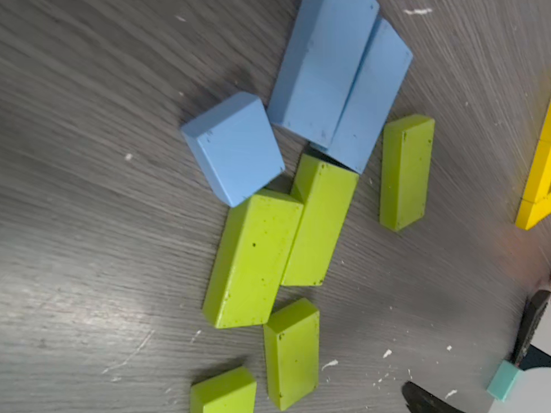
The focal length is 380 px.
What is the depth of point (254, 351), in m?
0.215
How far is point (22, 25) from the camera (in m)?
0.102
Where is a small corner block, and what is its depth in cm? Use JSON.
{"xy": [290, 331], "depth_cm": 20.5}
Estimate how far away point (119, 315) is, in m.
0.151
